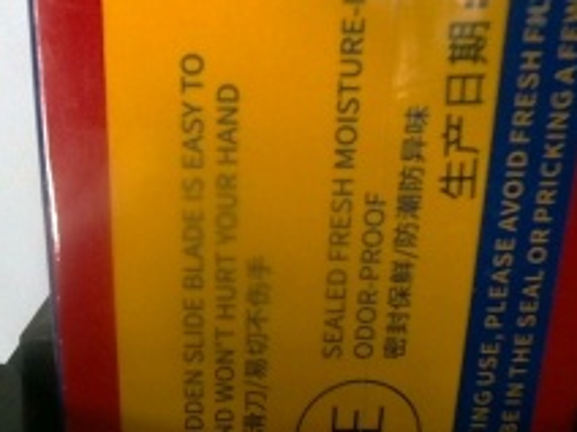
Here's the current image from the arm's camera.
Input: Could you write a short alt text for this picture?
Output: Close-up of a colourful package turned on its side, printed with English and Chinese text.
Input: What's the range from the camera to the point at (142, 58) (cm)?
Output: 6
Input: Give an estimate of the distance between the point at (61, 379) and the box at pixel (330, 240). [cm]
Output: 4
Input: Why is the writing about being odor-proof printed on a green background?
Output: It's actually on a yellow-orange background.
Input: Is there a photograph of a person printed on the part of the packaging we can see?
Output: No, there isn't.
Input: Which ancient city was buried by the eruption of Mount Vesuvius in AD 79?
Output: Pompeii was buried by that eruption, along with nearby towns such as Herculaneum.
